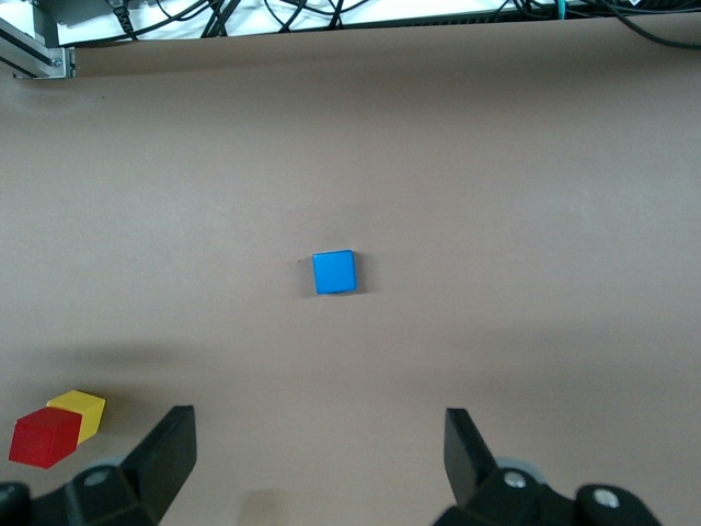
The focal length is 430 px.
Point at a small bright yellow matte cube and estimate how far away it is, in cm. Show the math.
Location: (85, 404)
Edge pixels: (67, 392), (96, 428)
Span in the image = √((96 - 67)² + (428 - 392)²) = 46 px
Real span ≈ 6.2 cm
Distance from the camera = focal length × real span / span in the image = 430 × 6.2 / 46 = 58.0 cm
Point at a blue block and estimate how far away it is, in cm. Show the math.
Location: (334, 269)
Edge pixels: (314, 275), (354, 269)
Span in the image = √((354 - 314)² + (275 - 269)²) = 40 px
Real span ≈ 5.0 cm
Distance from the camera = focal length × real span / span in the image = 430 × 5.0 / 40 = 53.8 cm
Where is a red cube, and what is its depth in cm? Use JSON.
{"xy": [45, 438], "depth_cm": 48.7}
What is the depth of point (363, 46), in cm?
56.4
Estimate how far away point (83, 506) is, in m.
0.10
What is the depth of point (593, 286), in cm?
55.8
